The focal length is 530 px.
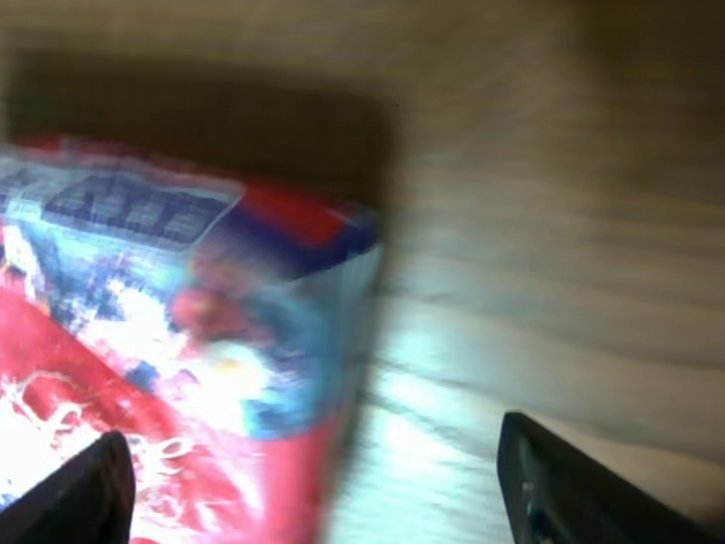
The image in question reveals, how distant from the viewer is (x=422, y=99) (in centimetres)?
13.0

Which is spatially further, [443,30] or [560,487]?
[443,30]

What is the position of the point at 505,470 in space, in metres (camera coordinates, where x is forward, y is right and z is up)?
(0.094, 0.024, -0.034)

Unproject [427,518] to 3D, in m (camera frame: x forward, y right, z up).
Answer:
(0.175, 0.021, -0.081)

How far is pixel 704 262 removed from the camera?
0.424 ft

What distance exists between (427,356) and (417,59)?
7.9 centimetres

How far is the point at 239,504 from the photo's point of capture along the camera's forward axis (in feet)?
0.391

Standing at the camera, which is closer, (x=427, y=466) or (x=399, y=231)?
(x=399, y=231)

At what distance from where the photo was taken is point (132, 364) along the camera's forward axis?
109 millimetres

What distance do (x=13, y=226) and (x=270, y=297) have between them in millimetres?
61

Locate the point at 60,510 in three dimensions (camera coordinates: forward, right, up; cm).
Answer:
(6.4, -3.9, -3.1)

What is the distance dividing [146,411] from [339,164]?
0.078 meters

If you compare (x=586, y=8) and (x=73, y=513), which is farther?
(x=586, y=8)

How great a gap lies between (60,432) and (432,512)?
11.6 cm

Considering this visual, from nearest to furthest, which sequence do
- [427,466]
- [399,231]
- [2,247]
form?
[2,247]
[399,231]
[427,466]

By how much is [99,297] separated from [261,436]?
46 millimetres

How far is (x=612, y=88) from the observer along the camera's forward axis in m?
0.121

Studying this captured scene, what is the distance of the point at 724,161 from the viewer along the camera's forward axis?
4.78 inches

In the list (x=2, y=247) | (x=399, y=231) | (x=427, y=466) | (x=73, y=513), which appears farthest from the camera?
(x=427, y=466)

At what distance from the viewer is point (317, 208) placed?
126 millimetres

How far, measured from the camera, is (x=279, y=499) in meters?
0.120

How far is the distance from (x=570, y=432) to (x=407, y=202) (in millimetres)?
78

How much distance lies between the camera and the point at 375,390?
162 mm
